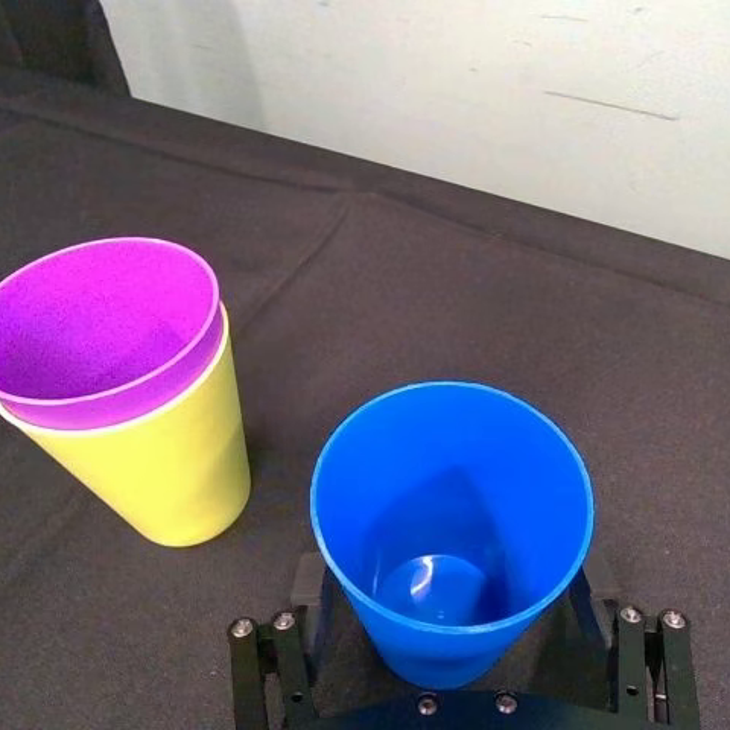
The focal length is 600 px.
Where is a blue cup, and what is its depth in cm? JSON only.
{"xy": [453, 498], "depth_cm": 18.0}
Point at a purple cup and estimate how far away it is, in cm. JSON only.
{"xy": [88, 338], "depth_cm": 18.7}
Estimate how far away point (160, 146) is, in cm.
39.8
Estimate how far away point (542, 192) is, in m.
0.639
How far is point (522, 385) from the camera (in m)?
0.262
